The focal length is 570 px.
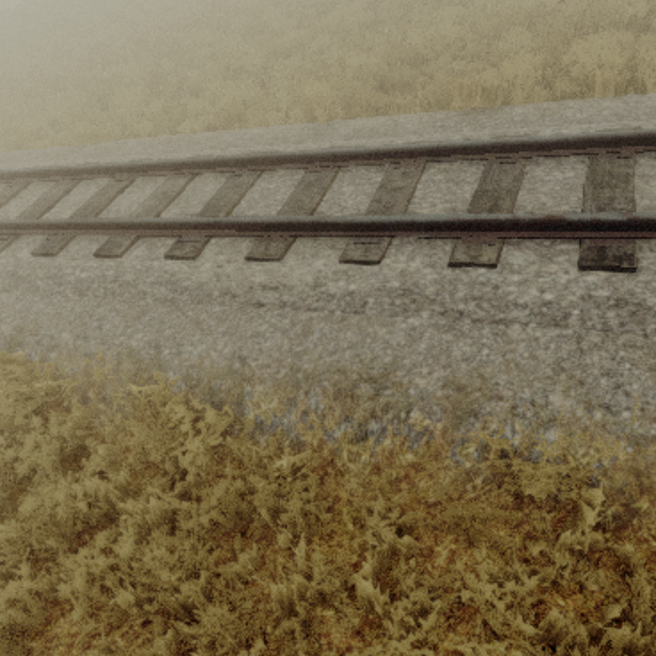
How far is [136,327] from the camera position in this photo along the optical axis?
6.02 meters

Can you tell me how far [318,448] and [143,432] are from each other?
4.87ft

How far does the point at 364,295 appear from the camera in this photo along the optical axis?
18.1 feet

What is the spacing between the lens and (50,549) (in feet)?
15.2

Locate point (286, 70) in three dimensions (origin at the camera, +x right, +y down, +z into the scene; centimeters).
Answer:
(-89, -499, 1200)

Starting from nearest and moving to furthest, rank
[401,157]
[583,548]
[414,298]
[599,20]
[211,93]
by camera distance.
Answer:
[583,548] → [414,298] → [401,157] → [599,20] → [211,93]

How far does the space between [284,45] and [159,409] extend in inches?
410

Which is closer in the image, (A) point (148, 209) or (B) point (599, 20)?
(A) point (148, 209)

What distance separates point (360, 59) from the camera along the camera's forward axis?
10.8 m

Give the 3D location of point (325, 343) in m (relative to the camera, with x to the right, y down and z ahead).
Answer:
(-0.04, 0.17, 5.24)

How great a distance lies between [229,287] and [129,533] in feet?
9.04

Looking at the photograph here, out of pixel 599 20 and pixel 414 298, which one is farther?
pixel 599 20

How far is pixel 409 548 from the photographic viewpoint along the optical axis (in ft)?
13.0

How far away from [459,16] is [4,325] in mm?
10626

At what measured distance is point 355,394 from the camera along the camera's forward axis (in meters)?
4.76

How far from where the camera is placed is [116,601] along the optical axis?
4006 mm

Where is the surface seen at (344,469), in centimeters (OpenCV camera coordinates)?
(13, 120, 465)

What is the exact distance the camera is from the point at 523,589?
11.1 feet

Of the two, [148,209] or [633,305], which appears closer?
[633,305]

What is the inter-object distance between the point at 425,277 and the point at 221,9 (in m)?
15.5

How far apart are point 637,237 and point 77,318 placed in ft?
18.5

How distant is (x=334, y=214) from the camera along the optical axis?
6672mm

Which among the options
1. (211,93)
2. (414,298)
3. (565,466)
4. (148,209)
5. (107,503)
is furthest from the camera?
(211,93)
